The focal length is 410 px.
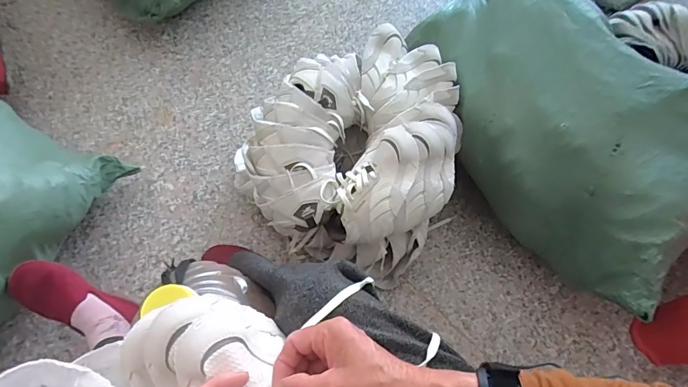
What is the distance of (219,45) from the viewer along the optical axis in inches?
44.71

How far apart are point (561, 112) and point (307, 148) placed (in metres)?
0.42

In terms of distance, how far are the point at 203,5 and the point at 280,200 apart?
2.640 feet

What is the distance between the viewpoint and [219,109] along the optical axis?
1044 mm

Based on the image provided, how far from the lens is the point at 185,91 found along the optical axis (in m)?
1.06

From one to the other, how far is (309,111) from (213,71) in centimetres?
50.5

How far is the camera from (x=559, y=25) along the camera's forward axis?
0.71m

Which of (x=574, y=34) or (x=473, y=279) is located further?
(x=473, y=279)

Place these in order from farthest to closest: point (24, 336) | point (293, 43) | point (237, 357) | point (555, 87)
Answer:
point (293, 43), point (24, 336), point (555, 87), point (237, 357)

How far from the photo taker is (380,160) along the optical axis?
2.203ft

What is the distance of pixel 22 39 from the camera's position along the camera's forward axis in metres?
1.11

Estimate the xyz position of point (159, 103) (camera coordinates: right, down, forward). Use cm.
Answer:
(-46.4, -22.6, 104.6)

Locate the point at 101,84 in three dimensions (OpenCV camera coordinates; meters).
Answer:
(-0.624, -0.280, 1.067)

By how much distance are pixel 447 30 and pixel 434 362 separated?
0.69 m

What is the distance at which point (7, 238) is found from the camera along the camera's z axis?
678mm

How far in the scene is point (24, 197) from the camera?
2.257ft

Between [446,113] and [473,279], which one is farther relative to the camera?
[473,279]

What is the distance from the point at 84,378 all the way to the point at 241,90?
84.2cm

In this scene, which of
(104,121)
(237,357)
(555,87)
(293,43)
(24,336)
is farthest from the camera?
(293,43)

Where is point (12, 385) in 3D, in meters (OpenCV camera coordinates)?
(-0.261, 0.151, 0.326)

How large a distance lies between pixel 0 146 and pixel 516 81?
90.4cm

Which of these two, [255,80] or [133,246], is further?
[255,80]

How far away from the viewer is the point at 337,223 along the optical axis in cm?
69.7
